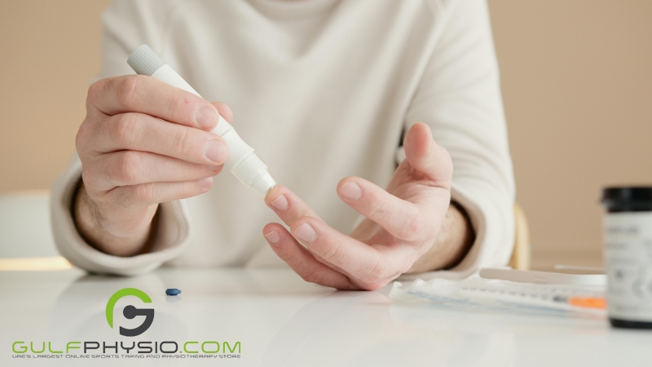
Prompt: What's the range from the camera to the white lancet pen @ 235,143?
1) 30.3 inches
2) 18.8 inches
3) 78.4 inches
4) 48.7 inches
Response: 2) 18.8 inches

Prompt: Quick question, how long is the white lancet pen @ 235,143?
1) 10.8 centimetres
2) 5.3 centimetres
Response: 1) 10.8 centimetres

